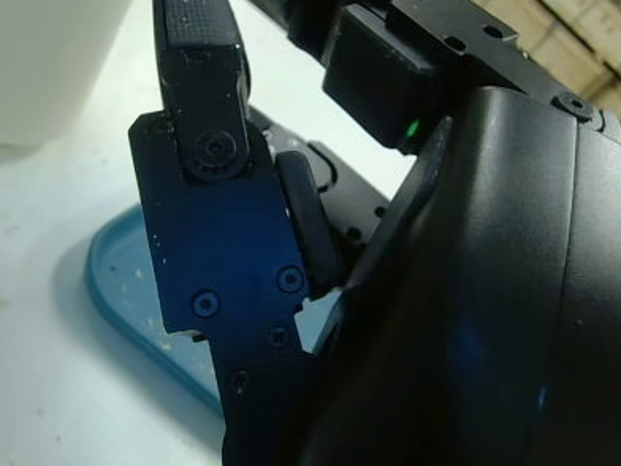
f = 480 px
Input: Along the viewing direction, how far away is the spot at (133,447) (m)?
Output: 0.172 meters
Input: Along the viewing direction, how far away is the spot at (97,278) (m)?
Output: 0.194 meters
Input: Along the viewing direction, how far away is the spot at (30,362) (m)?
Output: 0.169 meters
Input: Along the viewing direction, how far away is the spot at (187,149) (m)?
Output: 0.080 meters
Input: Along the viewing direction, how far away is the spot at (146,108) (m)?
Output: 0.296 meters
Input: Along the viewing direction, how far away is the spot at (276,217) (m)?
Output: 0.082 meters
